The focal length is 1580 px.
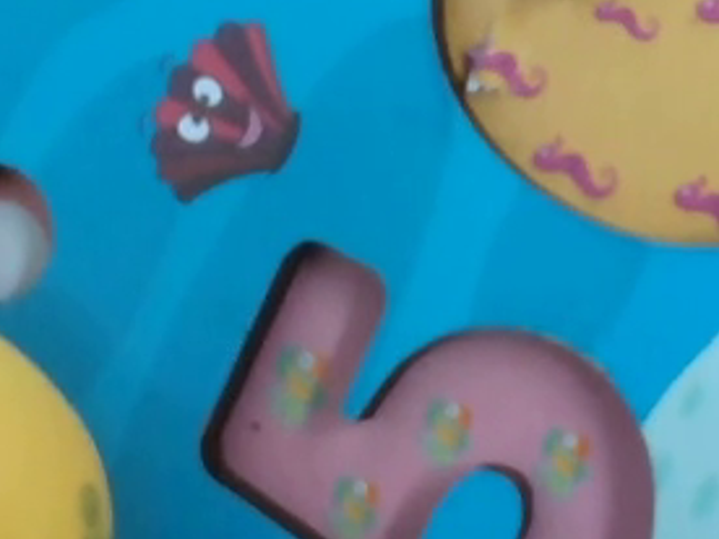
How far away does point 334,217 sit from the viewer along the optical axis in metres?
0.120

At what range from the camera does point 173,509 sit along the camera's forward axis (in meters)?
0.123

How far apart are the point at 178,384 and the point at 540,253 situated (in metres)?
0.030

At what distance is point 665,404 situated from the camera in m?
0.112

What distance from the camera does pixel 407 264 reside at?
0.118 m

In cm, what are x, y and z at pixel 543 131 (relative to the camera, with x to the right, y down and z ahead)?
(1.4, -1.0, 11.8)

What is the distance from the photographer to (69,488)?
0.373 ft

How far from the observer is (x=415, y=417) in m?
0.120

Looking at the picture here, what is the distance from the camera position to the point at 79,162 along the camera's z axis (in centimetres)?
12.6

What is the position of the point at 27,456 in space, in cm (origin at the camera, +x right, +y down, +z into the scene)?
(-2.2, 1.3, 11.1)

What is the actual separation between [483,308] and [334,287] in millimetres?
12

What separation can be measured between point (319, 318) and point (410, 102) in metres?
0.018

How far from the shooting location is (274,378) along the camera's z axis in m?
0.123

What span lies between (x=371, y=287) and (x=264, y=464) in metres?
0.016

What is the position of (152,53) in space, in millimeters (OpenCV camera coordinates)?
(-16, -17, 125)

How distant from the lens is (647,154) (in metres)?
0.116
